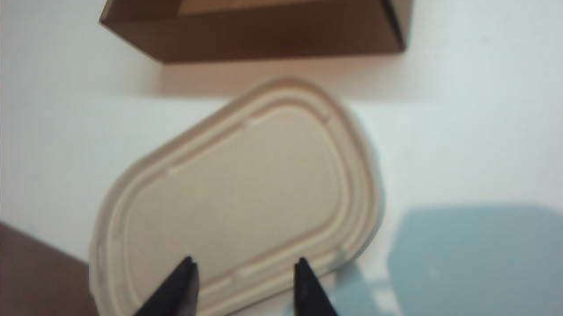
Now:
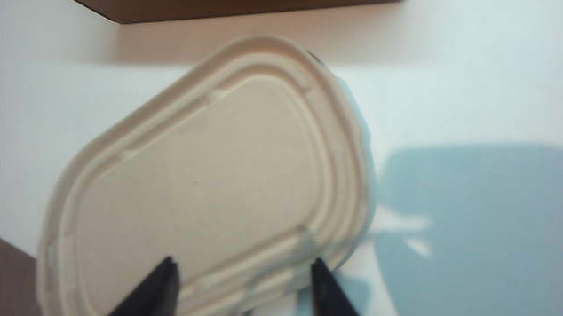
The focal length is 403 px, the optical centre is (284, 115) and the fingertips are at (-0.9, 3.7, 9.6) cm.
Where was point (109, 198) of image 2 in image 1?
[154, 206]
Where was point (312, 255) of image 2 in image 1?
[331, 249]
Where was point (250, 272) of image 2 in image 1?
[282, 264]
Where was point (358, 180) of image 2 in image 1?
[370, 190]
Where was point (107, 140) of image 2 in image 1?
[153, 159]
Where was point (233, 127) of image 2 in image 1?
[265, 148]
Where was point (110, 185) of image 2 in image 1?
[155, 196]
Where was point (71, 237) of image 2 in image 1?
[119, 240]
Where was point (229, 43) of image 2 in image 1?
[262, 82]
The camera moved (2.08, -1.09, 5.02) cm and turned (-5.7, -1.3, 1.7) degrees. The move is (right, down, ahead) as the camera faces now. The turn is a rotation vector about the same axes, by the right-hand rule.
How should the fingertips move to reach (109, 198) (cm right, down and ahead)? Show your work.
Match in image 1: (154, 206)
Lens distortion: small
Corrected for the turn = (154, 206) rotated by (5.7, 1.3, -1.7) degrees = (168, 168)
Disparity in x = 168 - 109 = 59 px
Pixels from centre = 168 - 284 = -116 px
Depth = (focal length × move right - pixels from centre × move ahead) / disparity = (403 × 2.08 - (-116) × 5.02) / 59 = (838.24 - (-582.32)) / 59 = 1420.56 / 59 = 24.1 cm
Right of the camera = (x - centre x) × depth / focal length = (109 - 284) × 24.1 / 403 = -10.5 cm
Down from the camera = (y - centre y) × depth / focal length = (198 - 115) × 24.1 / 403 = 5.0 cm
From the fingertips = (right, down, depth) - fingertips = (-10.5, 5.0, 24.1) - (-0.9, 3.7, 9.6) = (-9.6, 1.3, 14.5) cm
Between the fingers? no
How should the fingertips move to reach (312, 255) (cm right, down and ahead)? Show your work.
Match in image 1: (331, 249)
Lens distortion: small
Corrected for the turn = (331, 249) rotated by (5.7, 1.3, -1.7) degrees = (342, 205)
Disparity in y = 205 - 255 = -50 px
Pixels from centre = 205 - 115 = 90 px
Depth = (focal length × move down - pixels from centre × move ahead) / disparity = (403 × (-1.09) - 90 × 5.02) / (-50) = (-439.27 - 451.8) / (-50) = -891.07 / (-50) = 17.8 cm
Right of the camera = (x - centre x) × depth / focal length = (312 - 284) × 17.8 / 403 = 1.2 cm
Down from the camera = (y - centre y) × depth / focal length = (255 - 115) × 17.8 / 403 = 6.2 cm
From the fingertips = (right, down, depth) - fingertips = (1.2, 6.2, 17.8) - (-0.9, 3.7, 9.6) = (2.1, 2.5, 8.2) cm
Between the fingers? no
